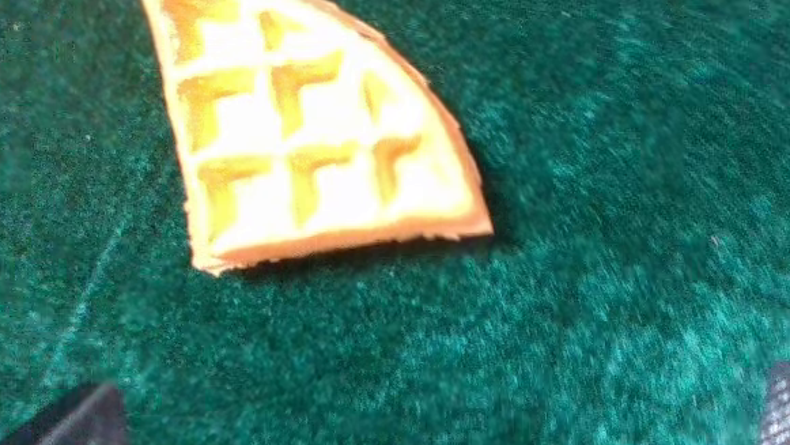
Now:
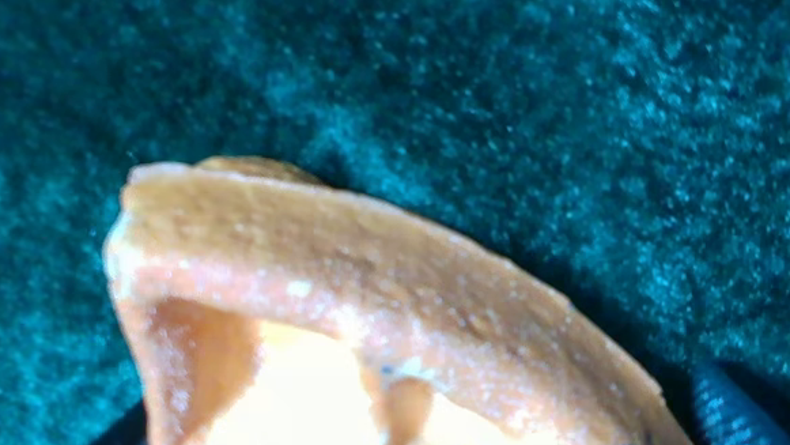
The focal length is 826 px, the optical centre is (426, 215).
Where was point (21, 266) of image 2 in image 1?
[103, 63]
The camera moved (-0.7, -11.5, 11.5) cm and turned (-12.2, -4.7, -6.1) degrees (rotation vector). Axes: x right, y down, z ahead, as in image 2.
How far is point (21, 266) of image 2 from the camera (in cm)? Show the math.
Match in image 1: (103, 63)
Lens distortion: small
Without the rotation = (103, 63) rotated by (12.2, 4.7, 6.1) degrees = (188, -154)
Shift in y = -154 - 266 = -420 px
Pixels from centre = -154 - 215 = -369 px
Depth = (focal length * move down - pixels from centre * move ahead) / shift = (826 * (-11.5) - (-369) * 11.5) / (-420) = (-9499 - (-4243.5)) / (-420) = -5255.5 / (-420) = 12.5 cm
